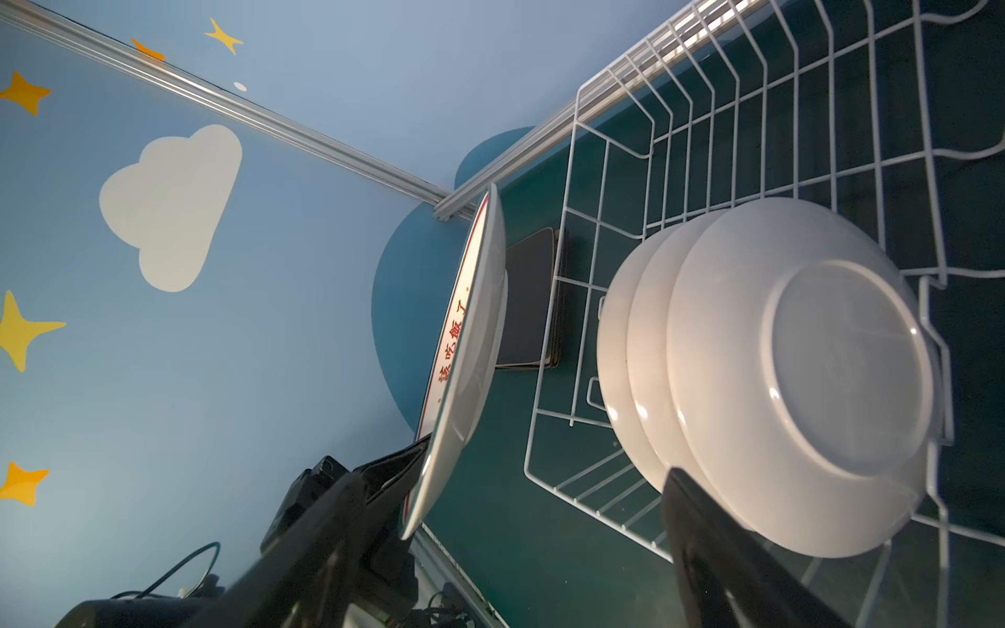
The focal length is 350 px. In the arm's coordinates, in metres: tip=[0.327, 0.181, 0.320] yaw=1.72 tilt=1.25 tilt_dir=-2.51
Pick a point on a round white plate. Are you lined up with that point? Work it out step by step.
Round white plate: pixel (804, 380)
Spot straight below the gripper: (771, 493)
Gap right in the image ≈ 0.031 m
Gap up in the image ≈ 0.048 m
Image right, in the arm's axes = (cos(yaw), sin(yaw)) = (cos(1.72), sin(1.72)) = (-0.149, 0.989)
Image up, in the arm's axes = (-sin(yaw), cos(yaw)) = (-0.989, -0.149)
Move = gap right × image right + gap up × image up = 0.031 × (-0.149, 0.989) + 0.048 × (-0.989, -0.149) = (-0.052, 0.024) m
New position = tip + move = (0.327, 0.181) + (-0.052, 0.024) = (0.275, 0.205) m
Length of the move = √((-0.052)² + 0.024²) = 0.057 m
Lined up (within 0.02 m)? 0.057 ≥ 0.02, so no
